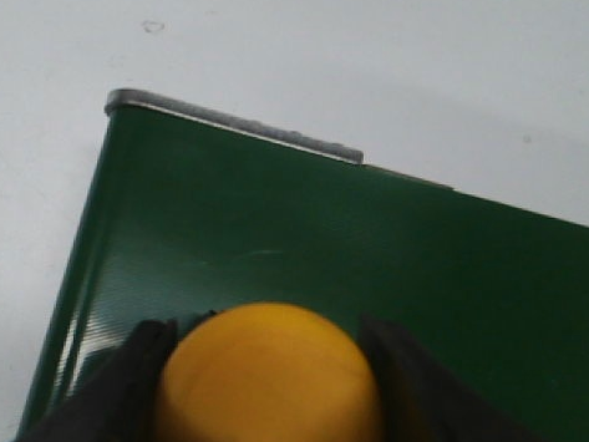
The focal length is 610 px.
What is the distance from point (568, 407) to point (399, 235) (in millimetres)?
74

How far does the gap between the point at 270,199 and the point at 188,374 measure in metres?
0.089

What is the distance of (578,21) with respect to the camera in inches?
12.98

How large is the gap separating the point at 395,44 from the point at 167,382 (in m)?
0.232

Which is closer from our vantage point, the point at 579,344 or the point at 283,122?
the point at 579,344

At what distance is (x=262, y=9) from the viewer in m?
0.283

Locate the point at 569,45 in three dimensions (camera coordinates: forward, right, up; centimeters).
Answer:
(32.4, 14.1, 9.0)

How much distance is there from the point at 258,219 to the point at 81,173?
0.096m

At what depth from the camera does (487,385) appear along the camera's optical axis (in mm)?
191

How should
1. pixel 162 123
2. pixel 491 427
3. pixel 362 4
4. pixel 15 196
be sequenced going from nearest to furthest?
pixel 491 427 < pixel 162 123 < pixel 15 196 < pixel 362 4

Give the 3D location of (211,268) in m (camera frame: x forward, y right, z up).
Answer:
(0.178, -0.024, -0.014)

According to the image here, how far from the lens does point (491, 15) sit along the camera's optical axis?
0.316 meters

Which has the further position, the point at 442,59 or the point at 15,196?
the point at 442,59

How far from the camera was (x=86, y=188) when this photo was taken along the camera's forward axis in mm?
242

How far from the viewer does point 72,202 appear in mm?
239

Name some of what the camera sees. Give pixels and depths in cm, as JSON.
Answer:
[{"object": "yellow button", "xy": [267, 418], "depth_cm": 9.9}]

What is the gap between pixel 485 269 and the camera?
0.656 ft

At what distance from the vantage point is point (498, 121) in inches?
11.82
